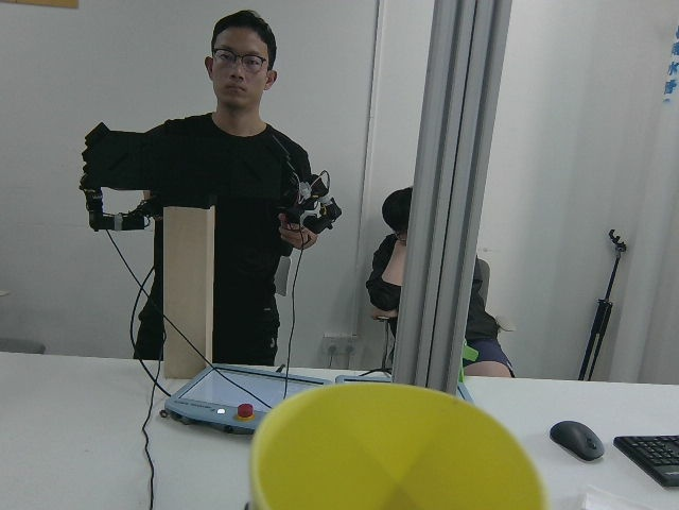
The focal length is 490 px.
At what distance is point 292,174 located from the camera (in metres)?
1.112

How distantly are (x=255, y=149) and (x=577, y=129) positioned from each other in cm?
192.6

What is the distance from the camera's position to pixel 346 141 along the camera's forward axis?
234.2 centimetres

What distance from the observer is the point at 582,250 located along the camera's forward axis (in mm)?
2505

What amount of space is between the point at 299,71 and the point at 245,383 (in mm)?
1648

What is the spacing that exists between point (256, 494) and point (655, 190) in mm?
2438

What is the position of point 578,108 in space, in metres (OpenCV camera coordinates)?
(1.145, -0.714, 2.365)

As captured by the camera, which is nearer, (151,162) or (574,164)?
(151,162)

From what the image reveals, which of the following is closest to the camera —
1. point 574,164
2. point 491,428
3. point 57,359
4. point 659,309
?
point 491,428

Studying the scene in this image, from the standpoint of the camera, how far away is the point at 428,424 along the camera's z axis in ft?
0.638

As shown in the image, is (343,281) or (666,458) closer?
(666,458)

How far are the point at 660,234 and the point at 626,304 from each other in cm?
34.4

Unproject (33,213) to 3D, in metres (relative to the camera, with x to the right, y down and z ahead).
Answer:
(-1.451, -0.212, 2.329)

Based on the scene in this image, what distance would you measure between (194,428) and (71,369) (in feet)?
1.331

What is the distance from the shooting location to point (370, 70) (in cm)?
228.2

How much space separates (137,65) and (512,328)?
79.85 inches

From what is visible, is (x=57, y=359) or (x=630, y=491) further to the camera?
(x=57, y=359)

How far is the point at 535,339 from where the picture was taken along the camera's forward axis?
259.4 centimetres

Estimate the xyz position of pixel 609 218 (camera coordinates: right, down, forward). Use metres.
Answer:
(1.351, -0.198, 2.473)

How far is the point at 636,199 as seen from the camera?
245.0 cm

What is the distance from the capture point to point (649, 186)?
215.5 cm

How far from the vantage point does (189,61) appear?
222.9 centimetres

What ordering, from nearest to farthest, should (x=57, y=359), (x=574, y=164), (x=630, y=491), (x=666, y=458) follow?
(x=630, y=491) < (x=666, y=458) < (x=57, y=359) < (x=574, y=164)
